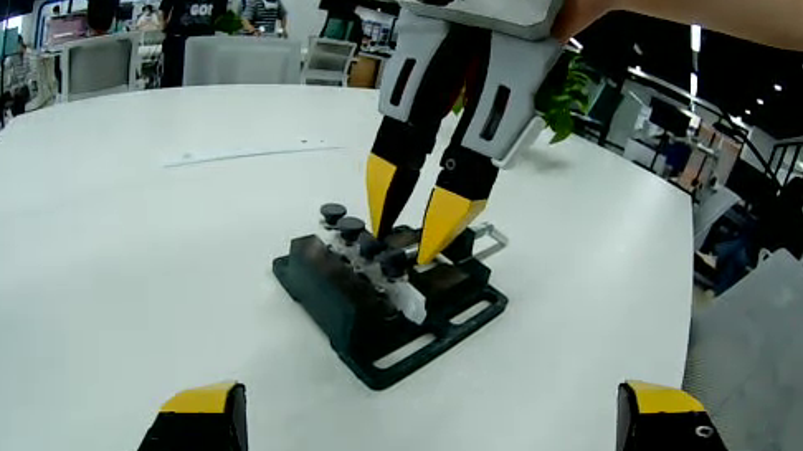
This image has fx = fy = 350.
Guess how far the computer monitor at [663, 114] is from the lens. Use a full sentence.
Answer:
The picture puts the computer monitor at [663, 114] at a depth of 3863 millimeters.
